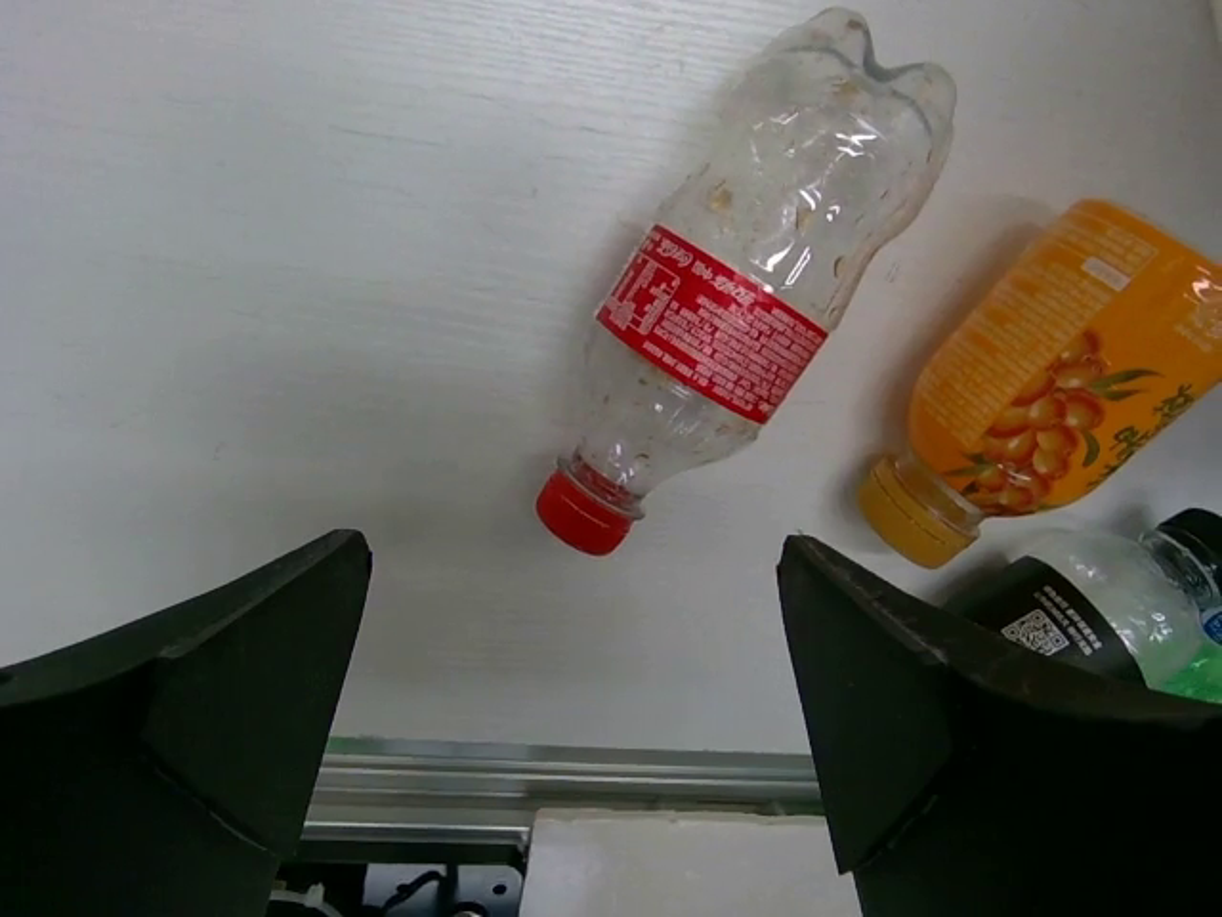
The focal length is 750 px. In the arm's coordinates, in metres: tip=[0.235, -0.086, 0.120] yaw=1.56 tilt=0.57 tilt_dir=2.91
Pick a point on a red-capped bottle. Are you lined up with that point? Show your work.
Red-capped bottle: pixel (736, 325)
Where the gripper would land: (536, 410)
Gap right in the picture ≈ 0.049 m
Gap up in the picture ≈ 0.036 m
Picture right, in the arm's axes = (cos(yaw), sin(yaw)) = (cos(1.56), sin(1.56)) = (0.011, 1.000)
Picture up, in the arm's axes = (-sin(yaw), cos(yaw)) = (-1.000, 0.011)
Move = gap right × picture right + gap up × picture up = 0.049 × (0.011, 1.000) + 0.036 × (-1.000, 0.011) = (-0.035, 0.049) m
Target = tip + move = (0.235, -0.086) + (-0.035, 0.049) = (0.200, -0.037) m
Distance to move = √((-0.035)² + 0.049²) = 0.060 m
Lined up (within 0.02 m)? 0.060 ≥ 0.02, so no
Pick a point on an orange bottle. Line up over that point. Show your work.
Orange bottle: pixel (1041, 392)
Where the gripper would land: (536, 410)
Gap right in the picture ≈ 0.138 m
Gap up in the picture ≈ 0.016 m
Picture right, in the arm's axes = (cos(yaw), sin(yaw)) = (cos(1.56), sin(1.56)) = (0.011, 1.000)
Picture up, in the arm's axes = (-sin(yaw), cos(yaw)) = (-1.000, 0.011)
Move = gap right × picture right + gap up × picture up = 0.138 × (0.011, 1.000) + 0.016 × (-1.000, 0.011) = (-0.014, 0.138) m
Target = tip + move = (0.235, -0.086) + (-0.014, 0.138) = (0.221, 0.052) m
Distance to move = √((-0.014)² + 0.138²) = 0.139 m
Lined up to begin with (within 0.02 m)? 0.139 ≥ 0.02, so no
